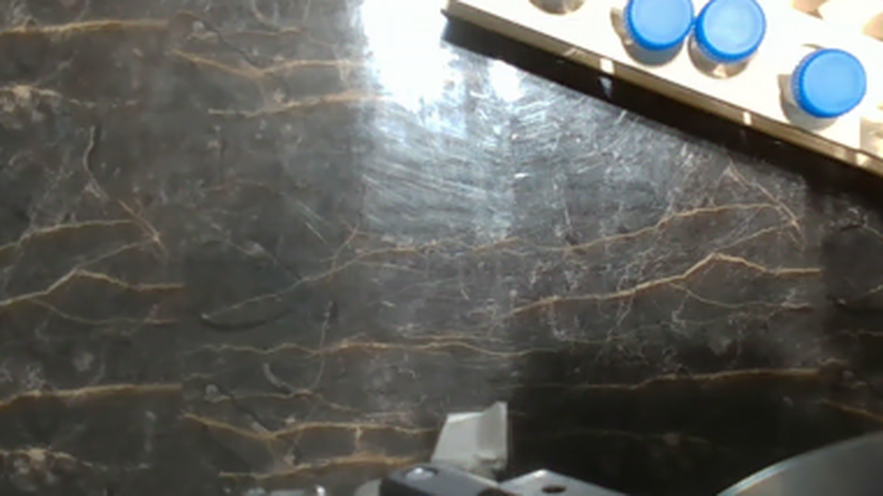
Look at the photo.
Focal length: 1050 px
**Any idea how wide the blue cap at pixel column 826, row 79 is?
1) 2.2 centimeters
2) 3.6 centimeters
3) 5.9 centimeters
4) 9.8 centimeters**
1)

